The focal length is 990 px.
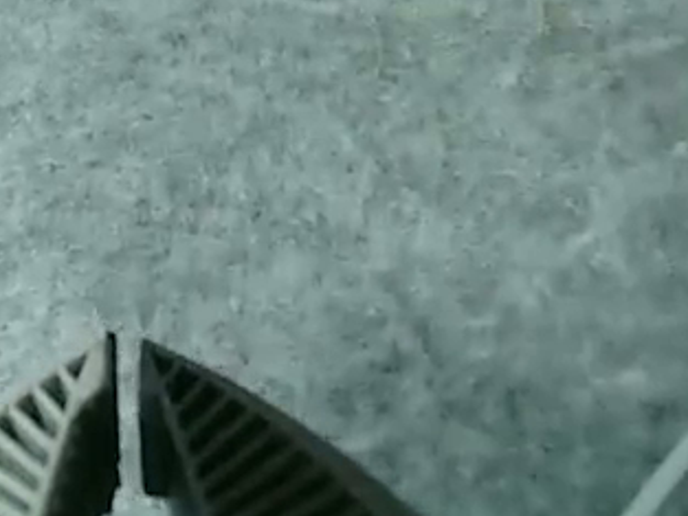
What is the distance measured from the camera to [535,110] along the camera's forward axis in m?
0.20

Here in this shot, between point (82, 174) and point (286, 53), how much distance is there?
0.05 m

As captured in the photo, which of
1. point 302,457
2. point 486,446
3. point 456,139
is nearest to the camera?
point 302,457

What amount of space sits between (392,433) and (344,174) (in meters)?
0.05

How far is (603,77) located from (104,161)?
0.10 metres

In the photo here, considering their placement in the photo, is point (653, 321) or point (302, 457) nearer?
point (302, 457)

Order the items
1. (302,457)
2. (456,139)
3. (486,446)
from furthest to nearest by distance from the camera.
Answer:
1. (456,139)
2. (486,446)
3. (302,457)

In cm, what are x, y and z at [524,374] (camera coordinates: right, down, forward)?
(3.1, 2.0, 17.8)

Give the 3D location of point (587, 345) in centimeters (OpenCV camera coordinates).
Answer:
(4.1, 1.5, 17.8)

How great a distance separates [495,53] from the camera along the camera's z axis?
20.6 centimetres

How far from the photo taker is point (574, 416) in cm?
17.4

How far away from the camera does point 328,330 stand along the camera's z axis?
0.609 ft

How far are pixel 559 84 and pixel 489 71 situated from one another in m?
0.01

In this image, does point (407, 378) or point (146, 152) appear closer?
point (407, 378)

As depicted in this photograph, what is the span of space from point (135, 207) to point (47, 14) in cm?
6.1

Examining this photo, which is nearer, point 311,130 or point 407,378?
point 407,378

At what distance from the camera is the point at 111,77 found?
21.7 centimetres

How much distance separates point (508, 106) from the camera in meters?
0.20

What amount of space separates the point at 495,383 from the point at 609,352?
2.0 cm

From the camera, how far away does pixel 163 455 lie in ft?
0.38

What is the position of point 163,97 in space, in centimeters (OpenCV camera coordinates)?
(-3.9, -3.5, 21.3)

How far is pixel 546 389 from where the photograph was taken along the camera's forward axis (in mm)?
176

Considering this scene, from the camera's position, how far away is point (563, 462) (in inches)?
6.74
